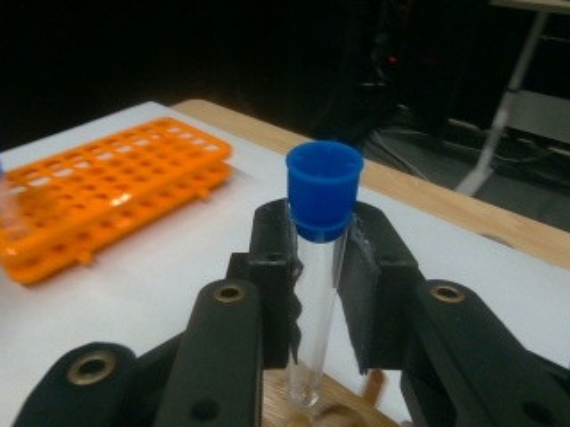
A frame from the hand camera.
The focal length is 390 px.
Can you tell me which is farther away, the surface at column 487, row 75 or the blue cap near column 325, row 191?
surface at column 487, row 75

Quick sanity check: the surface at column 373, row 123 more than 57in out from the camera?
yes

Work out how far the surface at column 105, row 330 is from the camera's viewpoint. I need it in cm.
28.8

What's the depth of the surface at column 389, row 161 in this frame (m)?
1.821

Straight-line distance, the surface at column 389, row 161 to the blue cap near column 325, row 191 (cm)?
183.0

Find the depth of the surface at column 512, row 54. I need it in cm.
173.2

